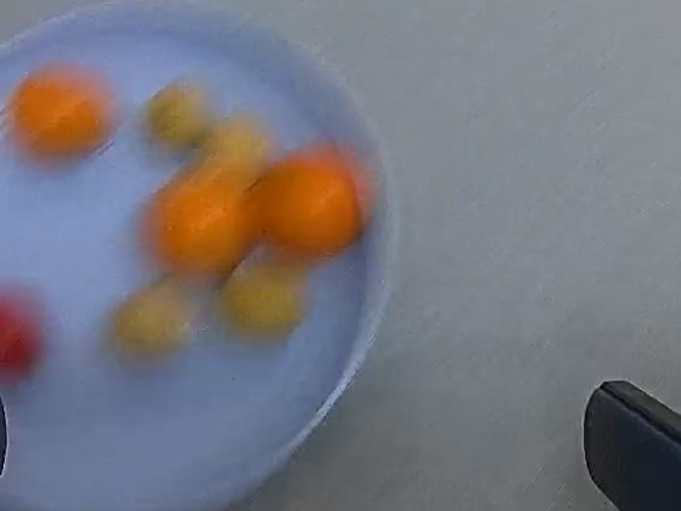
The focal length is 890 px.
1. Would you be wrong to say the red fruit near (2, 331) is in neither the centre nor the right of the picture?
no
2. Sweeping your gaze up the frame from its lower edge, which would you notice first, the red fruit near (2, 331) or the small orange near (56, 109)?
the red fruit
3. If the small orange near (56, 109) slid sideways at a constant speed, which way, left or right, would get it out of the photo sooner?
left
